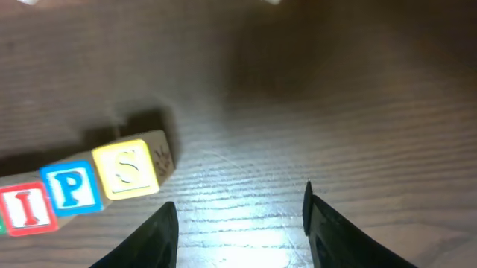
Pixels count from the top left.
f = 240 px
Operator: For a loop over y counting up from 0 in top-left-origin pixel coordinates, which is reached first, the yellow-faced cube near (x=123, y=161) or the pale-sided cube near (x=25, y=205)?
Robot: the yellow-faced cube
Operator: If a wiper moved leftward across the whole photo, which would it pass later, the pale-sided cube near (x=25, y=205) or the yellow-faced cube near (x=123, y=161)?
Robot: the pale-sided cube
Operator: To approach the pale-sided cube near (x=25, y=205) from its side facing away from the gripper, should you come in from the right or left, in the camera's view?
Robot: left
